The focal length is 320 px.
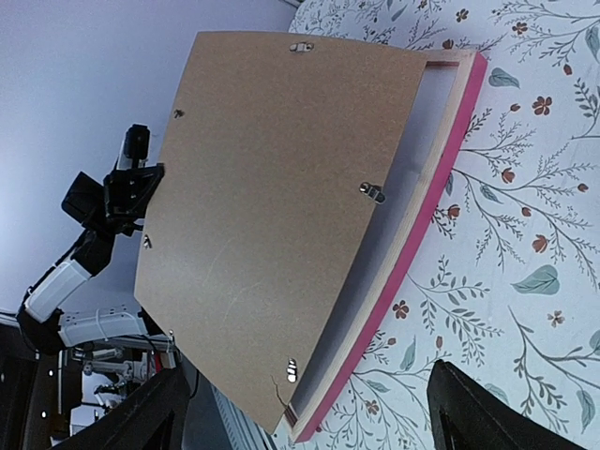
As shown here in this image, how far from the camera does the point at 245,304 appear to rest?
0.308m

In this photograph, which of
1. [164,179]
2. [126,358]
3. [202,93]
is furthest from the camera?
[126,358]

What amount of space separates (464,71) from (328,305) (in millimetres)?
225

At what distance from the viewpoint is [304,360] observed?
27.2 centimetres

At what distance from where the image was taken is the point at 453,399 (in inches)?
3.02

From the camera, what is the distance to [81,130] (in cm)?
58.4

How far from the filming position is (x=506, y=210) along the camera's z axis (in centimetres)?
19.4

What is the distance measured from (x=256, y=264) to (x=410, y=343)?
0.511 ft

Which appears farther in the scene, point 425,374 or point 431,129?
point 431,129

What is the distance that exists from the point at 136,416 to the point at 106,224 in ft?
1.629

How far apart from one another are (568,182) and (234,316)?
31.6 centimetres

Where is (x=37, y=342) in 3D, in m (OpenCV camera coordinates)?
(-0.523, 0.236, 0.448)

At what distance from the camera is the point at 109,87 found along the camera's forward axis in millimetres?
581

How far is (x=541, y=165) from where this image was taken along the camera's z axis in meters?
0.174

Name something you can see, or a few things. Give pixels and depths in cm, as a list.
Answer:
- board (281, 206): 28.0 cm

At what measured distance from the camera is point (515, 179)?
19.1 cm

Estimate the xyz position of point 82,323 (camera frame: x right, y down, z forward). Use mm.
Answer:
(-438, 201, 514)

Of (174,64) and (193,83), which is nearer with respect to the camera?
(193,83)
